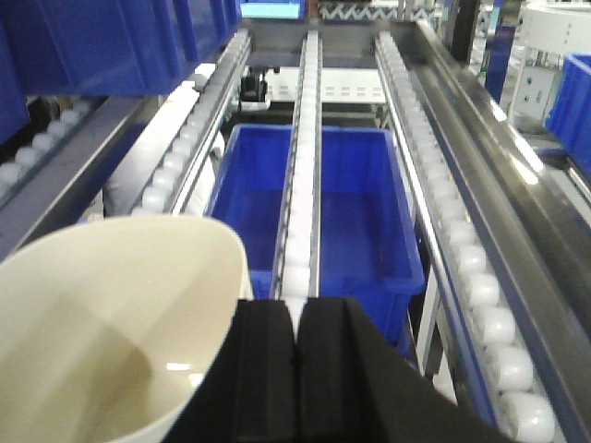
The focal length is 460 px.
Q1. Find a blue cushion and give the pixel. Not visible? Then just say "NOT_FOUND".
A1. NOT_FOUND

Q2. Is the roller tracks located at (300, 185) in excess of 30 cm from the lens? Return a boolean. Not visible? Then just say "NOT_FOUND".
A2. true

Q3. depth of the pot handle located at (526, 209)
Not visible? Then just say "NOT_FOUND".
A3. NOT_FOUND

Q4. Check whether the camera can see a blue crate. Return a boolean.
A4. true

